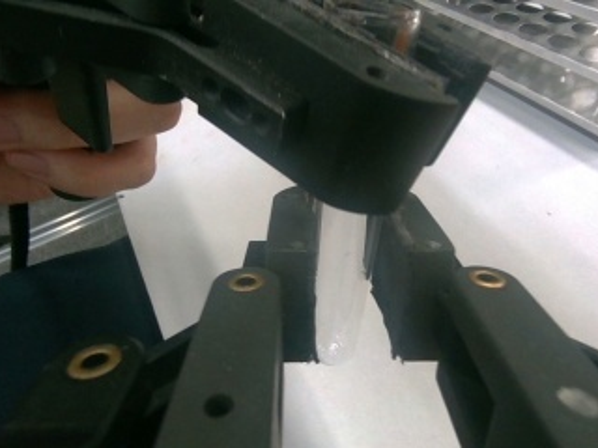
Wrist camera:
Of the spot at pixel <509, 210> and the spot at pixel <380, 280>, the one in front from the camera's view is the spot at pixel <380, 280>.
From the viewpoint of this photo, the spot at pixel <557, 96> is 0.259 meters away.
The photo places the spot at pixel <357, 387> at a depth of 0.175 meters.
